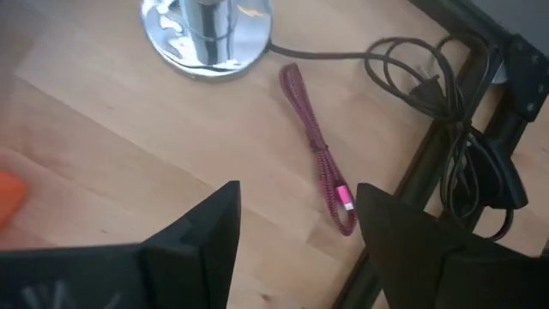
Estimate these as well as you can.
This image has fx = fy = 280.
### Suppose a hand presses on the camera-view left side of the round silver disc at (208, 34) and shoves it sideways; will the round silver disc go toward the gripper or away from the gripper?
toward the gripper

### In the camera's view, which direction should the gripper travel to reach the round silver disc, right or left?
left

